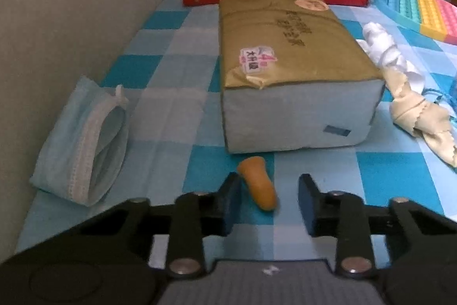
> If the robot turns its camera a little to the left, does the blue face mask move toward the middle of the view?
Yes.
> If the goal is to get the blue face mask nearer the photo's vertical midline, should I tap its right or left side?
Left.
